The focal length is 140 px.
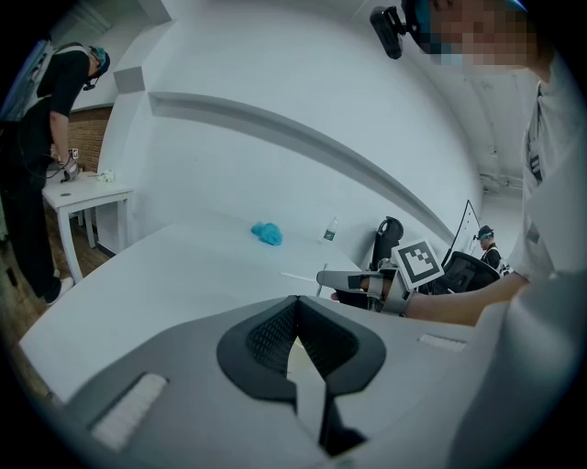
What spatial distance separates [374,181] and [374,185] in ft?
0.111

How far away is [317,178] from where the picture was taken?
1037 millimetres

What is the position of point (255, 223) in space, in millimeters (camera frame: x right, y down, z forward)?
(-287, -65, 969)

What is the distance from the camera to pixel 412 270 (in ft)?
0.497

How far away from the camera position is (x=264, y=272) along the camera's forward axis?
44.2 cm

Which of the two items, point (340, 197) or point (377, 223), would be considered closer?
point (340, 197)

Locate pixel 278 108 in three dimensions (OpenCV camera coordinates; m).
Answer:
(-0.110, -0.794, 0.709)

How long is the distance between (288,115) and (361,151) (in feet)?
1.901

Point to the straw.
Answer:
(319, 288)

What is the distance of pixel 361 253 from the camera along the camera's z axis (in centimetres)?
136.2

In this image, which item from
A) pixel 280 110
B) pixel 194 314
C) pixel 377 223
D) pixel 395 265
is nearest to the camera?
pixel 395 265

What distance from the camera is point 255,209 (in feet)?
3.352

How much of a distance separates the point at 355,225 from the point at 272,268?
1010 millimetres

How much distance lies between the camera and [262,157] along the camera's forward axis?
919 mm

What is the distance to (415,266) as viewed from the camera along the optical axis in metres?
0.153

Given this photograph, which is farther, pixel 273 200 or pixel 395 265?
pixel 273 200

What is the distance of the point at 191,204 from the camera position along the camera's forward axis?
3.002 ft

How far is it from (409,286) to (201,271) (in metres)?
0.448
